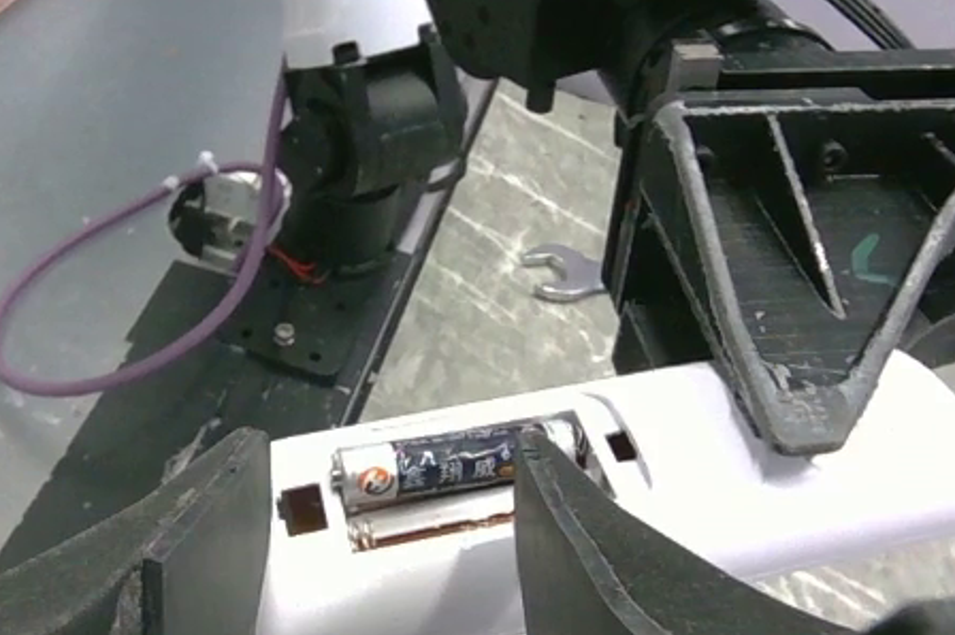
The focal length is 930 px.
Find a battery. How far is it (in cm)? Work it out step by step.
Position in the image: (455, 461)
Opposite edges: (334, 484), (582, 433)
Apparent size = sqrt((582 - 334)^2 + (484 - 433)^2) = 253 px
Real size: about 4.5 cm
Distance from the camera = focal length * real size / apparent size = 930 * 4.5 / 253 = 16.5 cm
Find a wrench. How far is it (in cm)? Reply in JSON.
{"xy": [578, 269], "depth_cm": 59.5}
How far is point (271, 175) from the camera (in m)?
0.476
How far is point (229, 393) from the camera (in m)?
0.488
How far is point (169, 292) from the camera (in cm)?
52.1
